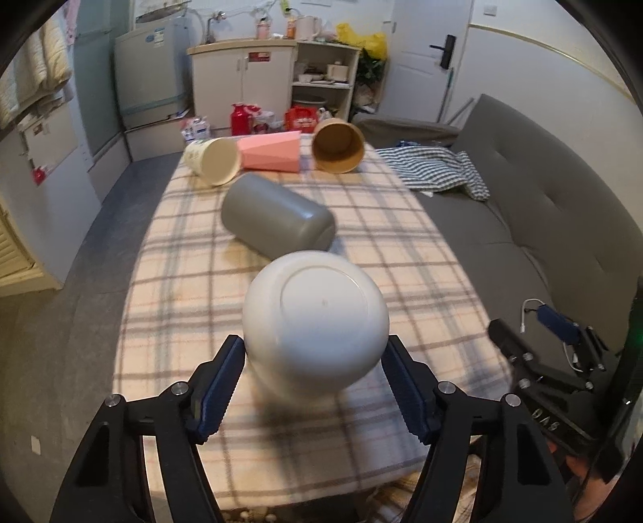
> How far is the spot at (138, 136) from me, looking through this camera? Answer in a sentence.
The spot at (138, 136) sits 127.8 centimetres from the camera.
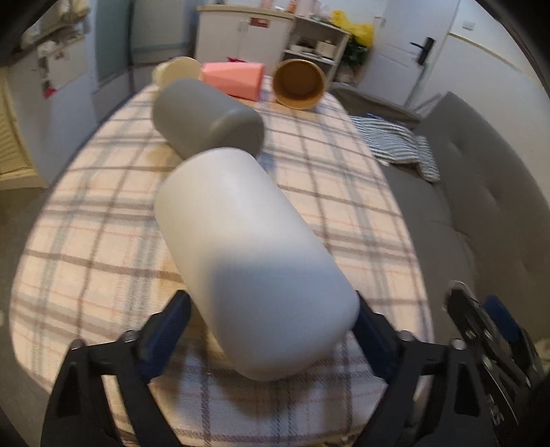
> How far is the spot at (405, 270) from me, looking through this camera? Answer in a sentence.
The spot at (405, 270) sits 17.1 centimetres from the camera.
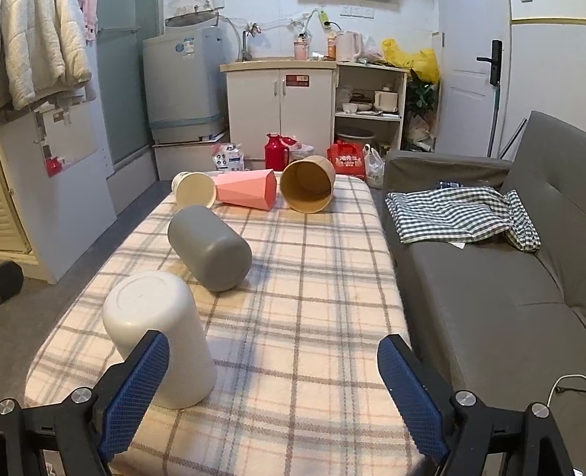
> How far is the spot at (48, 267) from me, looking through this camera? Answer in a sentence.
The spot at (48, 267) sits 100.1 centimetres from the camera.
